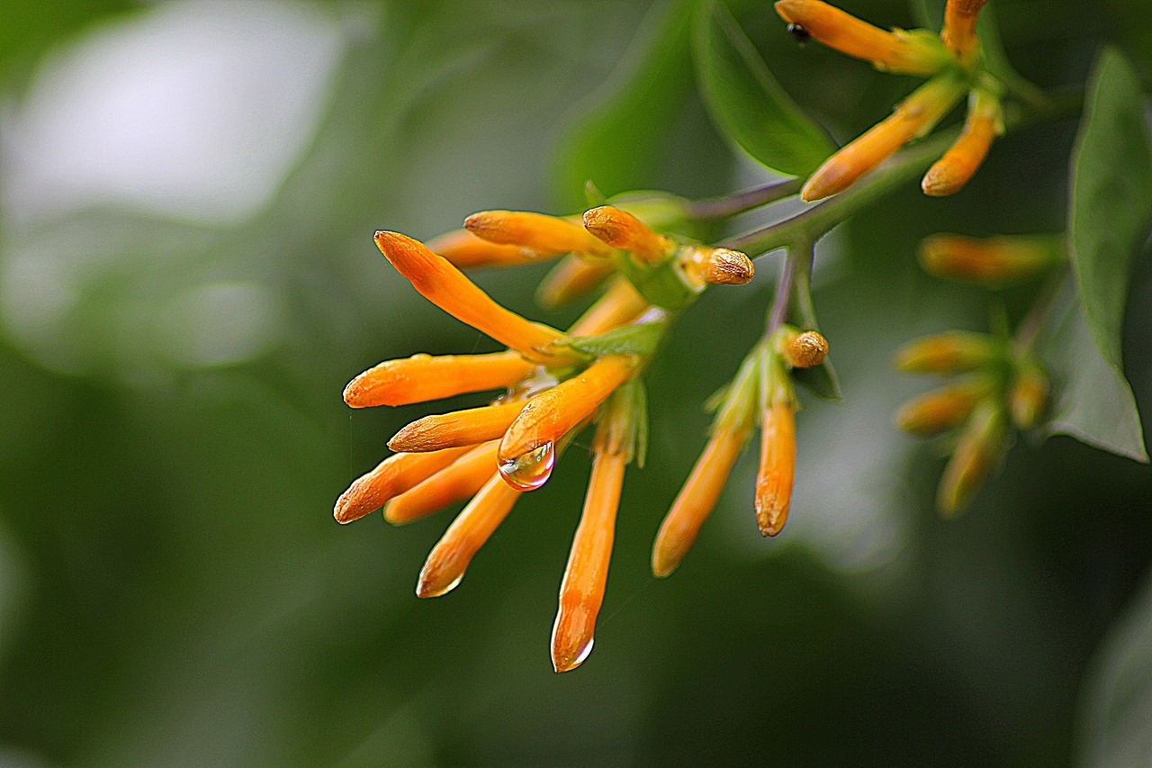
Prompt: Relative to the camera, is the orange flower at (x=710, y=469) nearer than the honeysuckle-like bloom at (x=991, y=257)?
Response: Yes.

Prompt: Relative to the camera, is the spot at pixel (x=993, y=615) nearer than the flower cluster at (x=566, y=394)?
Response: No.

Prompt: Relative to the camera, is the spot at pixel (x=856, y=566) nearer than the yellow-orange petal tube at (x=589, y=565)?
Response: No.

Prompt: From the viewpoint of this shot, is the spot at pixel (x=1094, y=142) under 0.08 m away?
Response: No.

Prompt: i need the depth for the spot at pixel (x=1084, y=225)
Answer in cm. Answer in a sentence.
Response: Seen from the camera, the spot at pixel (x=1084, y=225) lies at a depth of 14 cm.

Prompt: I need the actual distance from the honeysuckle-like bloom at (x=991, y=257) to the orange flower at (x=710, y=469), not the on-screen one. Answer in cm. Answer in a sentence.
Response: The actual distance between the honeysuckle-like bloom at (x=991, y=257) and the orange flower at (x=710, y=469) is close to 6 cm.

